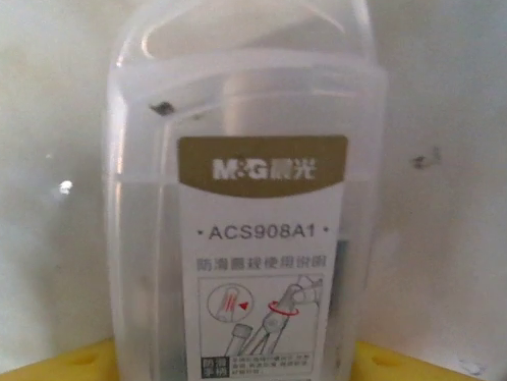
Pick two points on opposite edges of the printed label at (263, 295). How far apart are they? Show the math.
True size ≈ 2.5 cm
Edges: (183, 295), (328, 295)
Apparent size = 328 − 183 = 145 px
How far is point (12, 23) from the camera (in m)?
0.066
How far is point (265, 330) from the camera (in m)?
0.071
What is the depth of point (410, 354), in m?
0.096
